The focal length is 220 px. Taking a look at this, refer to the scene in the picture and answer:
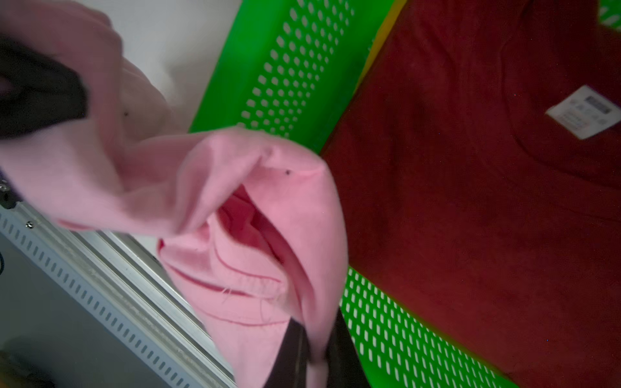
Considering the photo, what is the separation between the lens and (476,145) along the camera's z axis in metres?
0.144

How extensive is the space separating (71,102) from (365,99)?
0.493 feet

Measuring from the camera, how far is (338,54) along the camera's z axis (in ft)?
0.487

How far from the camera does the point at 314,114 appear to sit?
16.3 cm

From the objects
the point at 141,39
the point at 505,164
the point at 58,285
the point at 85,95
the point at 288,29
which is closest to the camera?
the point at 85,95

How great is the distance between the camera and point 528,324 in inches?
6.39

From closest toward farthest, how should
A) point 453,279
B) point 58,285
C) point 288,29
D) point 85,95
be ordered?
1. point 85,95
2. point 288,29
3. point 453,279
4. point 58,285

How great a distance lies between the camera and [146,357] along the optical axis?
30.4 cm

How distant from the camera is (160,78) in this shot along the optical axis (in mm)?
224

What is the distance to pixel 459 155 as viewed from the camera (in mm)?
148

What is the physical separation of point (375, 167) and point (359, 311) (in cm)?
10.4

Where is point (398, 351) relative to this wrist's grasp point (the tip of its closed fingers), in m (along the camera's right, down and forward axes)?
(0.064, 0.060, 0.067)

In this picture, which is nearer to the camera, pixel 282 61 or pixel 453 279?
pixel 282 61

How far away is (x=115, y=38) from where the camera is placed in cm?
8.3

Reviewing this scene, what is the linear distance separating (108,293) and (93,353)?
0.368 ft

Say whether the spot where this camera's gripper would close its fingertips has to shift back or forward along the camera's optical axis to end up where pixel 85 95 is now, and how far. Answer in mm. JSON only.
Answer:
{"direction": "back", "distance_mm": 26}

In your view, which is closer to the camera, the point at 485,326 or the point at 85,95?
the point at 85,95

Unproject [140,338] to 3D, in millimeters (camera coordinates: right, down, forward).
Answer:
(-235, 186, 298)

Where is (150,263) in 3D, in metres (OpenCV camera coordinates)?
(-0.201, 0.081, 0.271)

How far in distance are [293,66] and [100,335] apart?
0.430m

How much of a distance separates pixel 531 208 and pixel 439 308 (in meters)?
0.094

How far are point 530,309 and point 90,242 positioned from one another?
46.4 cm

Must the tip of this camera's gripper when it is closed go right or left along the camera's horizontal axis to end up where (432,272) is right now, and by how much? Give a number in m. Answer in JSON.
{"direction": "right", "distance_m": 0.094}

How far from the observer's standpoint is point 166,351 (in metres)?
0.295

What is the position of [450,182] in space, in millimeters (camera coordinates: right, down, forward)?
(98, -7, 153)

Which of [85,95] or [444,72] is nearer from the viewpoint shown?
[85,95]

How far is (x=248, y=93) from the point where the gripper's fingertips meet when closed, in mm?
115
